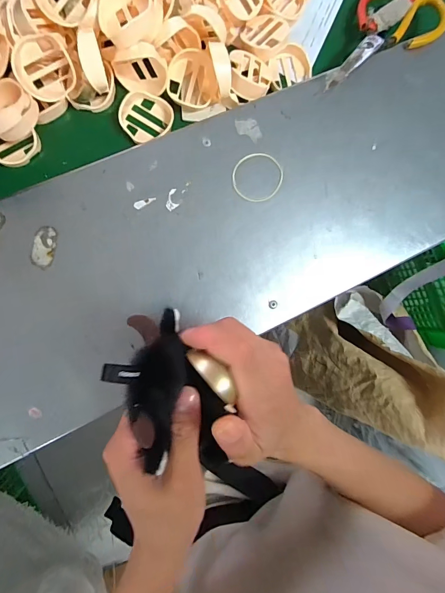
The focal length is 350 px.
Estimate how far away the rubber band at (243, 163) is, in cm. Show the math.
Edge pixels: (231, 178), (283, 178)
Physical span ≈ 5.8 cm
Apparent span = 283 − 231 = 52 px
Depth = focal length × physical span / apparent span = 350 × 5.8 / 52 = 39.0 cm
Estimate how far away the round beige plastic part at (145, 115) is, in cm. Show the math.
Edge pixels: (118, 118), (174, 118)
Physical span ≈ 6.3 cm
Apparent span = 174 − 118 = 56 px
Depth = focal length × physical span / apparent span = 350 × 6.3 / 56 = 39.4 cm
